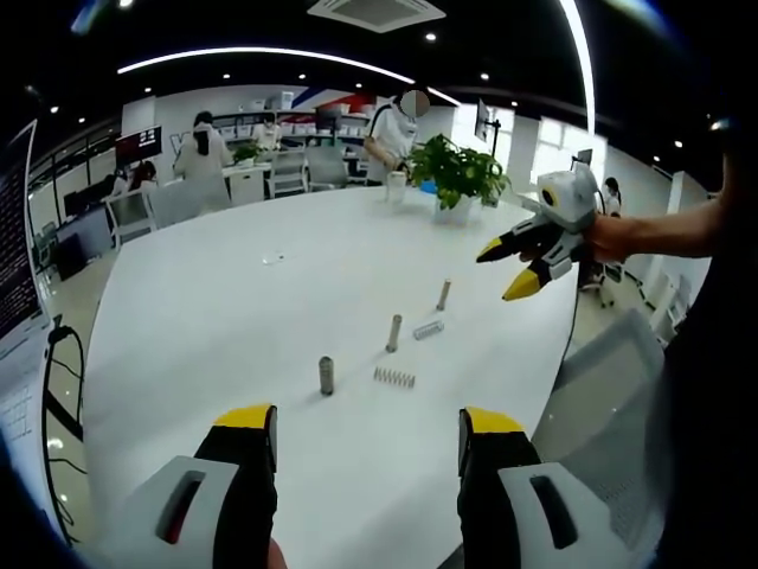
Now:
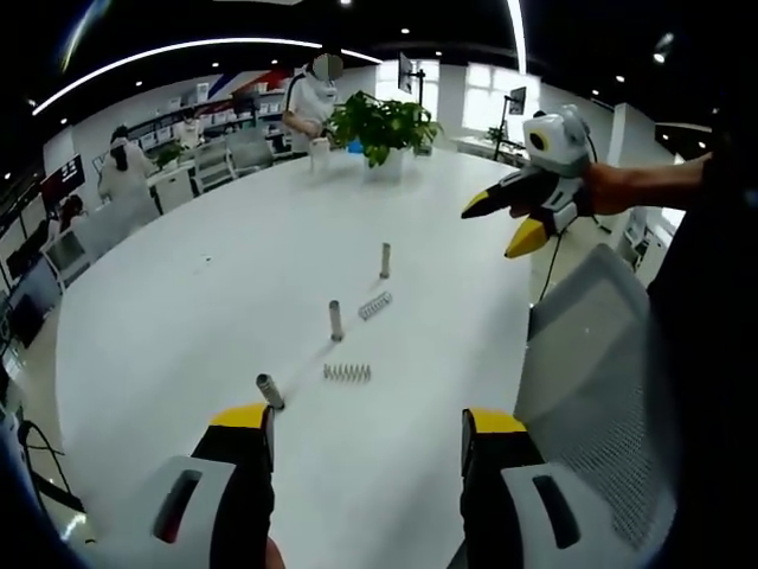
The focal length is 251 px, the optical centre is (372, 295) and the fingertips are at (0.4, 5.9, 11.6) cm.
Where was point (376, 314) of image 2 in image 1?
[427, 337]
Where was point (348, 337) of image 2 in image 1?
[400, 350]
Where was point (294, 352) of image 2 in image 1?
[350, 351]
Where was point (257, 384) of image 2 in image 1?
[319, 364]
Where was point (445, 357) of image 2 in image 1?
[481, 384]
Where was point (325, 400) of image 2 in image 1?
[372, 396]
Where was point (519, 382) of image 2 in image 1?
[540, 417]
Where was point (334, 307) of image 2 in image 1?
[396, 320]
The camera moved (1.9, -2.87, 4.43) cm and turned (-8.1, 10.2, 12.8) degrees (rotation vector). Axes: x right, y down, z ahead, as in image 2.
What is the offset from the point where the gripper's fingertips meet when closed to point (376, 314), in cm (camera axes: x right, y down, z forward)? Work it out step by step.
In image 1: (427, 337)
Lens distortion: small
With the camera's turn undone = (427, 337) rotated by (8.1, -10.2, -12.8) degrees = (385, 293)
Parallax in y = 293 − 314 = -21 px
Pixels from centre = 293 − 295 = -2 px
Depth = (focal length × move down − pixels from centre × move ahead) / parallax = (251 × (-2.87) − (-2) × 4.43) / (-21) = (-720.37 − (-8.86)) / (-21) = -711.51 / (-21) = 33.9 cm
Right of the camera = (x − centre x) × depth / focal length = (376 − 372) × 33.9 / 251 = 0.5 cm
Down from the camera = (y − centre y) × depth / focal length = (314 − 295) × 33.9 / 251 = 2.6 cm
From the fingertips = (right, down, depth) − fingertips = (0.5, 2.6, 33.9) − (0.4, 5.9, 11.6) = (0.1, -3.3, 22.3) cm
Between the fingers? no
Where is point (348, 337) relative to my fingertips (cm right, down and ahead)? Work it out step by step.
In image 1: (400, 350)
Lens distortion: small
With the camera's turn undone = (400, 350) rotated by (8.1, -10.2, -12.8) degrees = (363, 311)
Parallax in y = 311 − 337 = -26 px
Pixels from centre = 311 − 295 = 16 px
Depth = (focal length × move down − pixels from centre × move ahead) / parallax = (251 × (-2.87) − 16 × 4.43) / (-26) = (-720.37 − 70.88) / (-26) = -791.25 / (-26) = 30.4 cm
Right of the camera = (x − centre x) × depth / focal length = (348 − 372) × 30.4 / 251 = -2.9 cm
Down from the camera = (y − centre y) × depth / focal length = (337 − 295) × 30.4 / 251 = 5.1 cm
From the fingertips = (right, down, depth) − fingertips = (-2.9, 5.1, 30.4) − (0.4, 5.9, 11.6) = (-3.3, -0.8, 18.8) cm
Between the fingers? no
